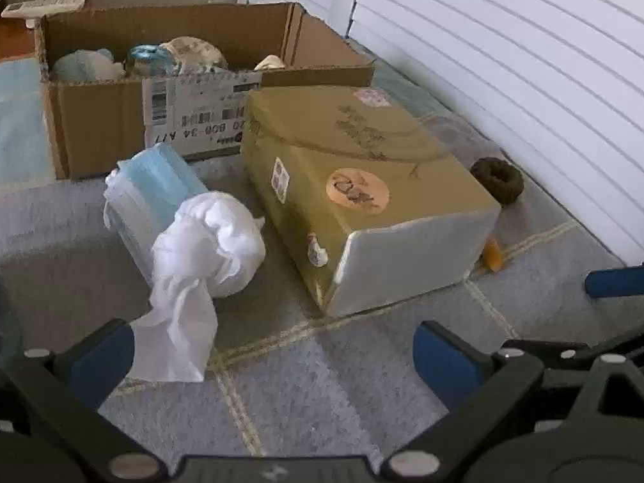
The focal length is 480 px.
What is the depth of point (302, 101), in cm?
27.3
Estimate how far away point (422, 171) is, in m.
0.235
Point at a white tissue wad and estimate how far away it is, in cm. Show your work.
Position in the image: (210, 252)
Endpoints: (144, 379), (235, 199)
Size in the image = sqrt((235 - 144)**2 + (379 - 199)**2) = 202 px
Physical size ~ 8.8 cm
Distance = focal length * physical size / size in the image = 480 * 8.8 / 202 = 20.9 cm
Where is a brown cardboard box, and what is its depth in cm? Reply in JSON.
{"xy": [376, 214], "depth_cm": 20.4}
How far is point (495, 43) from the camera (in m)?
0.396
